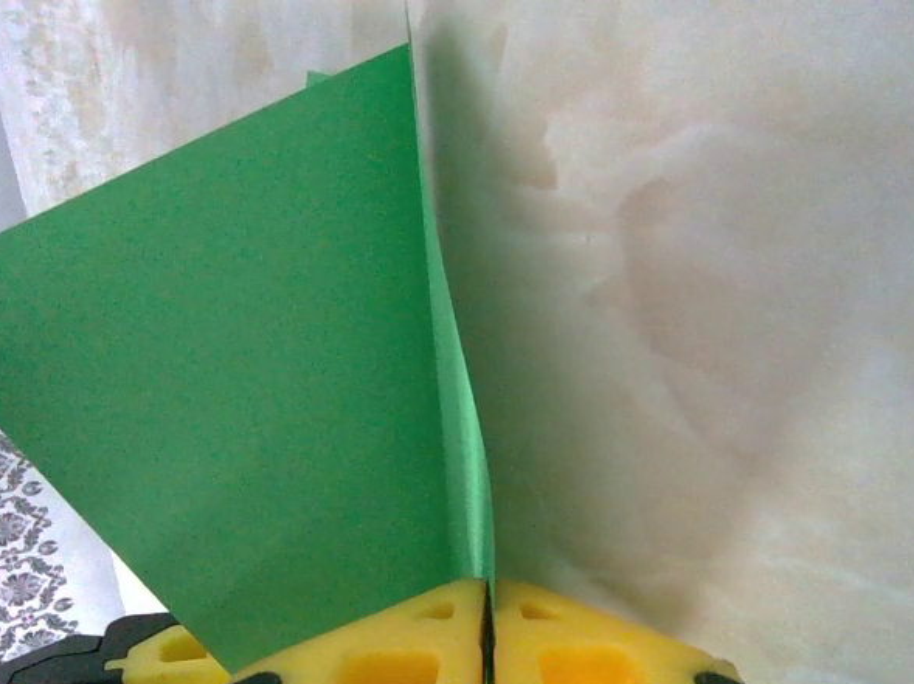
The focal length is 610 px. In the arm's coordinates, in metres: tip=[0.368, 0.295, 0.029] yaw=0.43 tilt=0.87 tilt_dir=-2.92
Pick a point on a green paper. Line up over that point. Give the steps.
Green paper: at (218, 352)
Going straight down, the gripper lands at: (566, 566)
Error right in the image: about -0.032 m
Error up in the image: about 0.039 m
Image right, in the arm's axes = (cos(yaw), sin(yaw)) = (cos(0.43), sin(0.43)) = (0.909, 0.417)
Image up, in the arm's axes = (-sin(yaw), cos(yaw)) = (-0.417, 0.909)
Move = error right * image right + error up * image up = -0.032 * (0.909, 0.417) + 0.039 * (-0.417, 0.909) = (-0.045, 0.022) m
Target = tip + move = (0.368, 0.295) + (-0.045, 0.022) = (0.323, 0.317) m
Distance to move = sqrt((-0.045)^2 + 0.022^2) = 0.050 m
Already lined up (within 0.02 m)? 0.050 >= 0.02, so no
